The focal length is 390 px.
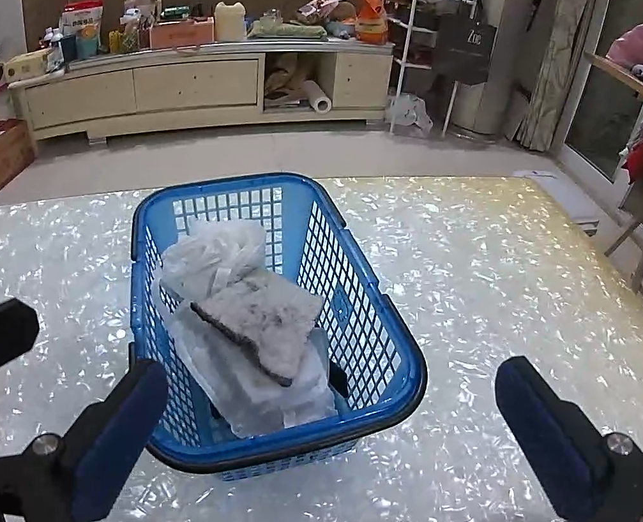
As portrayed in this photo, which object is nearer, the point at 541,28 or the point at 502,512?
the point at 502,512

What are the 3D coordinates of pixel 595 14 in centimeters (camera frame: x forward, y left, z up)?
(132.2, -138.7, 124.0)

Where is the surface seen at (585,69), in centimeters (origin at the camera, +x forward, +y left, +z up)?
(151.3, -137.0, 98.9)

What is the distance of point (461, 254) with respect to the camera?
1.704ft

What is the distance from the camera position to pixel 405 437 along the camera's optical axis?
32.6cm

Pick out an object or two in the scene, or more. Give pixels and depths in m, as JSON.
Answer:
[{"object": "blue basket", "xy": [398, 323], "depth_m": 0.259}]

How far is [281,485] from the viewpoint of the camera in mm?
287

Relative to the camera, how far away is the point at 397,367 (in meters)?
0.247

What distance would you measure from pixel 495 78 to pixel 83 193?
76.45 inches

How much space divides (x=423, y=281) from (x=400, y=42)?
1.488 meters

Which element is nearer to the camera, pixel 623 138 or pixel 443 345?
pixel 443 345

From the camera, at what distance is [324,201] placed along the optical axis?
1.155ft

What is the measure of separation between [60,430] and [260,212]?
0.304 m

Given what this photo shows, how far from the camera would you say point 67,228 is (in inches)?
19.41

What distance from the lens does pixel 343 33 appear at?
4.999ft

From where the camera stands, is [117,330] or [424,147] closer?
[117,330]

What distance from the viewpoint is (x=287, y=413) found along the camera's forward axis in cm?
25.6
